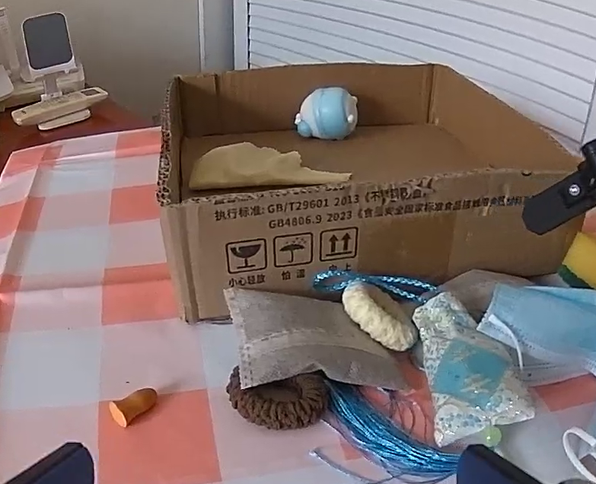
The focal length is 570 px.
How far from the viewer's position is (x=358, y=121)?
1.689 ft

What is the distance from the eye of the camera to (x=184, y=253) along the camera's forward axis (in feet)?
0.90

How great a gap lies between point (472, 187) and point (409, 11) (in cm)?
52.5

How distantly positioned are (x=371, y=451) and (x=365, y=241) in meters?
0.11

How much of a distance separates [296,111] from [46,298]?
28.0 centimetres

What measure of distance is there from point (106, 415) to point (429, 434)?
0.15 m

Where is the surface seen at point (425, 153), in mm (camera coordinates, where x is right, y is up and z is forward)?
(106, 75, 464)

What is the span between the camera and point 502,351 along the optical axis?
0.801ft

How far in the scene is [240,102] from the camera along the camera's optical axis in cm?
48.5

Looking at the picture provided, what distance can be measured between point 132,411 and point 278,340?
0.07 meters

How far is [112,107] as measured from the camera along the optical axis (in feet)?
2.45

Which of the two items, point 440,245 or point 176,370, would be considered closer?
point 176,370

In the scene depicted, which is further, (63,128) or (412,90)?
(63,128)

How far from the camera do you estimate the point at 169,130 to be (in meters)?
0.35

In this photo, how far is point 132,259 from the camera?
354 mm

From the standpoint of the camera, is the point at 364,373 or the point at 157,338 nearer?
the point at 364,373

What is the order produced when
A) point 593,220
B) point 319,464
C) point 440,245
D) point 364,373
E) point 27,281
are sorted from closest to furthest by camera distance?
point 319,464 < point 364,373 < point 440,245 < point 27,281 < point 593,220

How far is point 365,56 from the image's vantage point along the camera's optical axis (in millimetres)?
824

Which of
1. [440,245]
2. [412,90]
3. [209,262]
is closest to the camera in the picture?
[209,262]

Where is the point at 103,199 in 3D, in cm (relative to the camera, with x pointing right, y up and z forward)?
(-14.8, 3.5, 41.8)

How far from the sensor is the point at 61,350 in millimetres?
282

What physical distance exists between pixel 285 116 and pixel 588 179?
0.32 m

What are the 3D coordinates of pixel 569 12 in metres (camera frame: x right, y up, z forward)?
(0.295, 0.258, 0.536)
